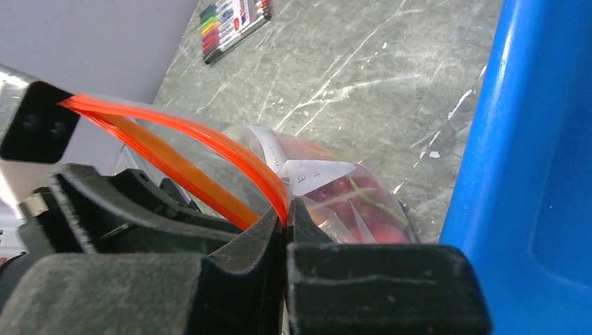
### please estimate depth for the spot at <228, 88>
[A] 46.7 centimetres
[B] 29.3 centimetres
[A] 46.7 centimetres

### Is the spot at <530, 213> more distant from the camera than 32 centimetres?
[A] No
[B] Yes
[A] No

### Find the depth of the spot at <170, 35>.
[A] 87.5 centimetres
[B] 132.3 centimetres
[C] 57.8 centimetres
[C] 57.8 centimetres

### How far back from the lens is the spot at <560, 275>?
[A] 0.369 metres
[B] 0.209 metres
[B] 0.209 metres

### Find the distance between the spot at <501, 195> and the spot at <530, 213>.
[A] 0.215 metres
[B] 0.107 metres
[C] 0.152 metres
[B] 0.107 metres

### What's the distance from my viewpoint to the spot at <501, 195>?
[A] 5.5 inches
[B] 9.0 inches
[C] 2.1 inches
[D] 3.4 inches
[A] 5.5 inches

